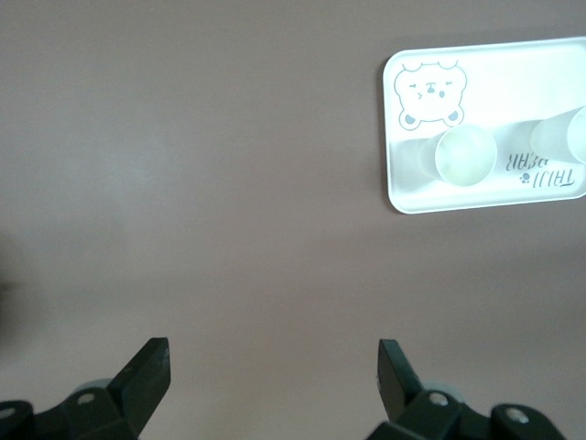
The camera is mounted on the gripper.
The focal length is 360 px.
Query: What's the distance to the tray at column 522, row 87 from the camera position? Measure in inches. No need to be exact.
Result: 19
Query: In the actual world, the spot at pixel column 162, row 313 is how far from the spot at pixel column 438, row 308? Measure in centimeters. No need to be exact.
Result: 42
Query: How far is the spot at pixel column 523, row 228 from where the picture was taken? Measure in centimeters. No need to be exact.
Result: 53
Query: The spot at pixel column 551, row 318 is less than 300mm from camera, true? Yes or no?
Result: No.
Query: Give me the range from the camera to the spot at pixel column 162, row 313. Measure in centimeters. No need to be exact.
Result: 52
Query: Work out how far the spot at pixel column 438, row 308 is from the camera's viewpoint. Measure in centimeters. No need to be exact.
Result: 54
